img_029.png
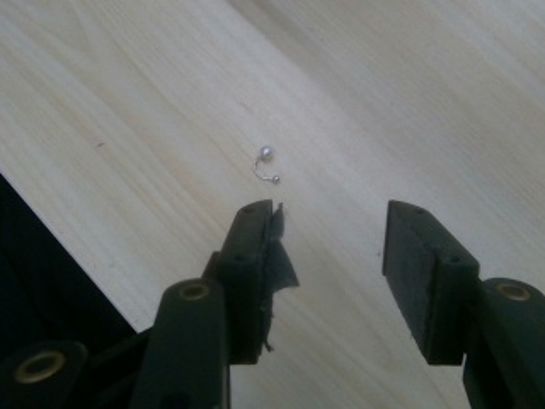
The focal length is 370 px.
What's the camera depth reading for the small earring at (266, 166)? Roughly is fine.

about 16 centimetres

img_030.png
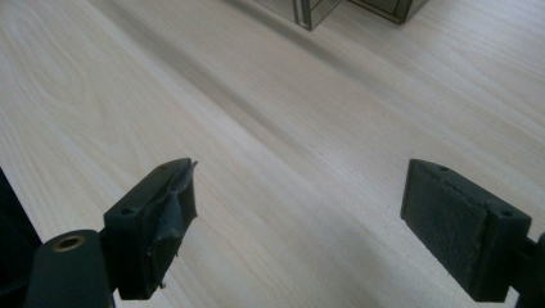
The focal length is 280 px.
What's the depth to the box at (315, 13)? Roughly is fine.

about 20 centimetres

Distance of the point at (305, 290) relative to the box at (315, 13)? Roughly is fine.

about 18 centimetres

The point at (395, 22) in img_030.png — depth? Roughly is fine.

about 19 centimetres

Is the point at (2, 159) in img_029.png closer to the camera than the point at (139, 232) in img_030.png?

no

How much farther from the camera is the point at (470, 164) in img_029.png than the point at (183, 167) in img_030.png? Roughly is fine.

7 centimetres

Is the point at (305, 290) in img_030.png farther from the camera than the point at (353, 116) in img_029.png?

no

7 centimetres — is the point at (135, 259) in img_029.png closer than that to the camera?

no

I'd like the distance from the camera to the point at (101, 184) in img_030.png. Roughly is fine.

about 16 centimetres

